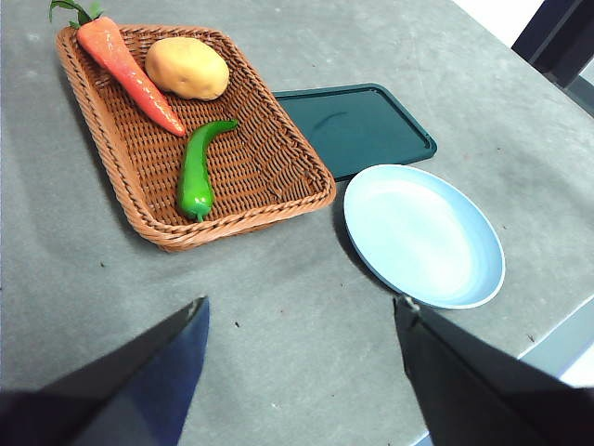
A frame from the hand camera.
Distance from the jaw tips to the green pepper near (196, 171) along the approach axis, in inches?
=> 11in.
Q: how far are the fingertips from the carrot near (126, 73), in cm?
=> 38cm.
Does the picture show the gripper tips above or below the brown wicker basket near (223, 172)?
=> Below.
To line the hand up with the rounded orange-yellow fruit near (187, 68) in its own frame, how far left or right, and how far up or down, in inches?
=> Left 5in; up 3in.
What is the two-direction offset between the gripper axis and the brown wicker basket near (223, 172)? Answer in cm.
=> Left 8cm; down 3cm.
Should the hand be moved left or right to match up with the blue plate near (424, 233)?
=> Right.
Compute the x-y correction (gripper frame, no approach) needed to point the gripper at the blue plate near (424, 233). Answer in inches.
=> Right 6in; down 5in.
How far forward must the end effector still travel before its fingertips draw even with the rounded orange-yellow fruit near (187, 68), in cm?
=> 37cm.
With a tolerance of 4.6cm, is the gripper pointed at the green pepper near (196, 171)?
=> No.
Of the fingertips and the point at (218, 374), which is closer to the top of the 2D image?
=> The fingertips.
